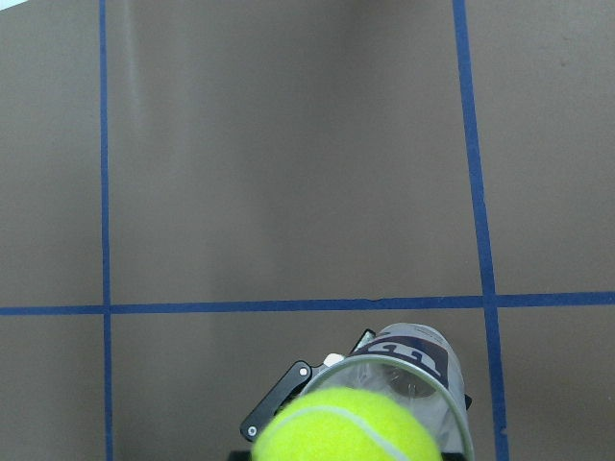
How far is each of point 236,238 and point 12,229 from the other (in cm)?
32.2

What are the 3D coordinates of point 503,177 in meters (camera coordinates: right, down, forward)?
(0.161, -0.043, 0.365)

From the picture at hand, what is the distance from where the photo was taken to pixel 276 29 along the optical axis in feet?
1.461

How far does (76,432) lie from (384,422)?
50.0cm

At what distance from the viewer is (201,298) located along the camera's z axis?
0.457 metres

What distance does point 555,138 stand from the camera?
1.158 feet

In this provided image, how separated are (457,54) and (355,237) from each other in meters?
0.183

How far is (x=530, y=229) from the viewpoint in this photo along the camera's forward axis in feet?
1.166

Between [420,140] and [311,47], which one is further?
[311,47]

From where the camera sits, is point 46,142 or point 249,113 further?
point 46,142

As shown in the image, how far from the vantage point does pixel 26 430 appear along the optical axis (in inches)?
20.86

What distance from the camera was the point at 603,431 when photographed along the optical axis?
330 mm

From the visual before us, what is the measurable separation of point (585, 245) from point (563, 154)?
7.4cm

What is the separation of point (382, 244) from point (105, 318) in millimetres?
325

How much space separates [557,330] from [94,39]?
0.574 metres

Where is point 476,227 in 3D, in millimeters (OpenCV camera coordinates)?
(141, -1, 370)

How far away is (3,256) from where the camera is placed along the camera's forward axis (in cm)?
56.1

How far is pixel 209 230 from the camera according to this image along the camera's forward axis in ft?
1.505

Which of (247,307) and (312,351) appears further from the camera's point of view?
(247,307)

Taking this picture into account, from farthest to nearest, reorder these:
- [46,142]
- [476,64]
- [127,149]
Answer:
1. [46,142]
2. [127,149]
3. [476,64]

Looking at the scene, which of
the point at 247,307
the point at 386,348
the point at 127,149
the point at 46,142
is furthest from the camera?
the point at 46,142

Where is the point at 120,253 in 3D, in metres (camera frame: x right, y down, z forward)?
(-0.210, 0.027, 0.497)

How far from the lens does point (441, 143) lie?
38.3 centimetres
